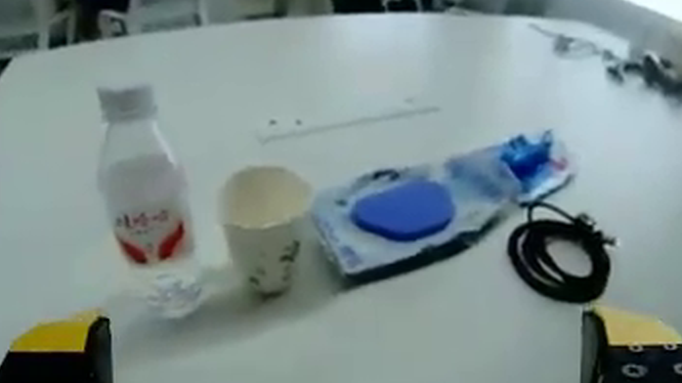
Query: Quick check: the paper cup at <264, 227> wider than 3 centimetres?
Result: Yes.
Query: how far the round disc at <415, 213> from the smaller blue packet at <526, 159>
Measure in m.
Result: The distance is about 0.181 metres.
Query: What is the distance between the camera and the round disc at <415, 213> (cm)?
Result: Maybe 38.4 centimetres.
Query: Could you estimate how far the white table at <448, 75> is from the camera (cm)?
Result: It's about 78.1 centimetres away.
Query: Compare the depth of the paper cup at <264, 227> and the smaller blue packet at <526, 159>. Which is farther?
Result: The smaller blue packet is further away.
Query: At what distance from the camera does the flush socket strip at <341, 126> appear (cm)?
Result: The depth is 56.0 centimetres.
